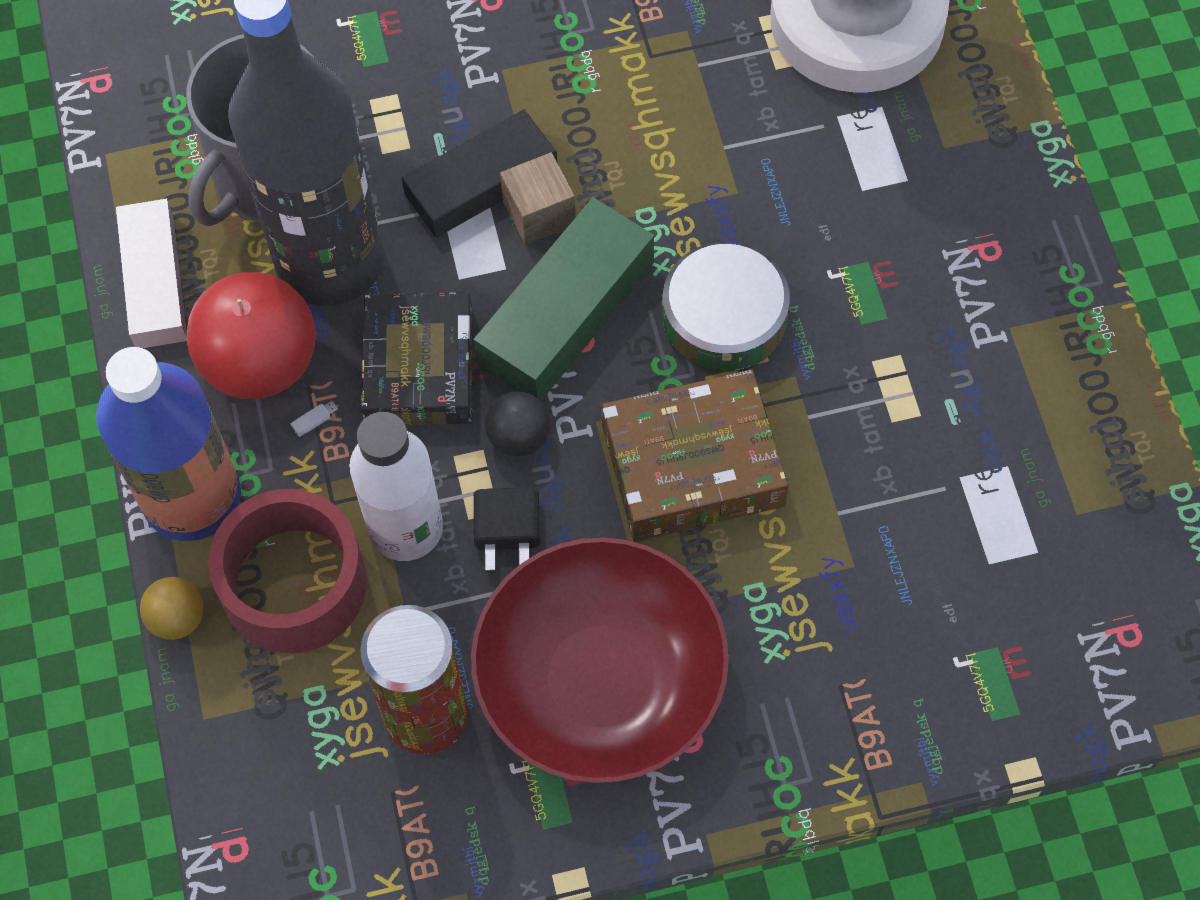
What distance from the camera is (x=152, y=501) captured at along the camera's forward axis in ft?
4.520

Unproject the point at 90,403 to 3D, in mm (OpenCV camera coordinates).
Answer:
(-503, -46, 2164)

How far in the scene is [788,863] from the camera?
196.3 cm

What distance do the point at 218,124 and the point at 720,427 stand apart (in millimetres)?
422

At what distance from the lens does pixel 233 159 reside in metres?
1.460

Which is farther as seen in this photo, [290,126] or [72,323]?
[72,323]

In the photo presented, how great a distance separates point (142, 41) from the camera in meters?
1.598

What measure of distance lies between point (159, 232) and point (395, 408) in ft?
0.714

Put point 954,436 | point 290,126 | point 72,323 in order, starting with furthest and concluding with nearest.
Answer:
1. point 72,323
2. point 954,436
3. point 290,126

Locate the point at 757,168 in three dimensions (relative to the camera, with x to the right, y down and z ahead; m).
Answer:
(0.111, -0.199, 1.544)

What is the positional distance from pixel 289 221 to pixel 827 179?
1.269ft

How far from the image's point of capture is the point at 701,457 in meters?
1.414

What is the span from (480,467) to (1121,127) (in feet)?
3.565

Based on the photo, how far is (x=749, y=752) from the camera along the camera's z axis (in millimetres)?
1369

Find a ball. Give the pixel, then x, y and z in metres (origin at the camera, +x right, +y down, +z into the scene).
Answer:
(517, 424), at (-0.054, -0.017, 1.421)

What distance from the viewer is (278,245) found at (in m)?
1.443

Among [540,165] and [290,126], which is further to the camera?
[540,165]

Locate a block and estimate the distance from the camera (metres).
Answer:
(151, 274), 1.493 metres

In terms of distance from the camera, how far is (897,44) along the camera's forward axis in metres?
1.544
